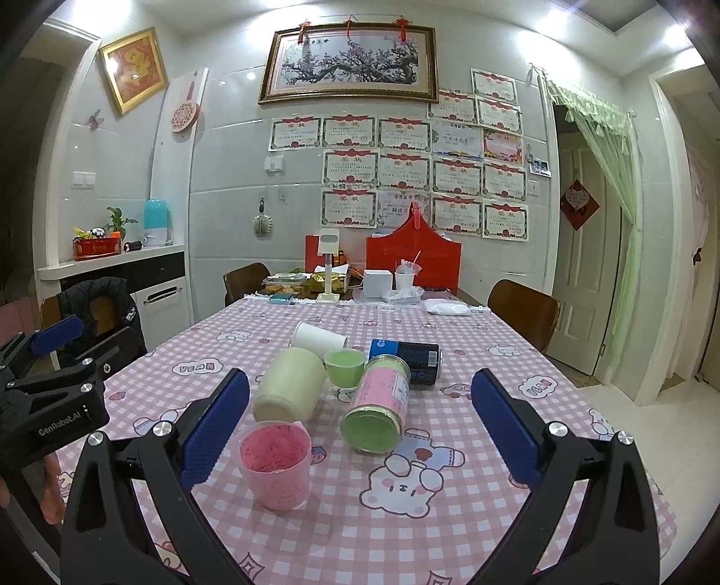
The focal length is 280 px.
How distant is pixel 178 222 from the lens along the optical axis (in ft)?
4.54

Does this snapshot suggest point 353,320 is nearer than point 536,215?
Yes

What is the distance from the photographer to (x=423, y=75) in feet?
3.69

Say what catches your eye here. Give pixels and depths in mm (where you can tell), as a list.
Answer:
- small green cup (345, 367): 394 mm
- dark can (407, 358): 407 mm
- checked tablecloth (450, 531)
- cream cylinder (290, 385): 297 mm
- white paper cup (317, 339): 467 mm

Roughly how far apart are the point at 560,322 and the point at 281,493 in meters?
2.54

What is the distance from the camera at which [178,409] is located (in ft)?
1.00

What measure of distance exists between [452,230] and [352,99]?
2.857ft

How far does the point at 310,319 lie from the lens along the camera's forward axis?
0.72 metres

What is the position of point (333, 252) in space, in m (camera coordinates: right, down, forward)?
(-0.083, -0.127, 0.867)

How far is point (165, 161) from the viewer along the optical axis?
4.239 feet

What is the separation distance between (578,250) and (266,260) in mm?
2318

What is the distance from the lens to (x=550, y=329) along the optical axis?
674 mm

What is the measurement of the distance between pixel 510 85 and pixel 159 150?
7.201 feet

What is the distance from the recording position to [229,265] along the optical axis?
1446 mm

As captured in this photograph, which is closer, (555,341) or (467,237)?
(467,237)

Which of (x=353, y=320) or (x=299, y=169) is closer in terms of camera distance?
(x=353, y=320)

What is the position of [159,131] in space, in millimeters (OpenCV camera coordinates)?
(-1326, -1066, 1239)

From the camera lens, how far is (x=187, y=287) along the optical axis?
57.96 inches
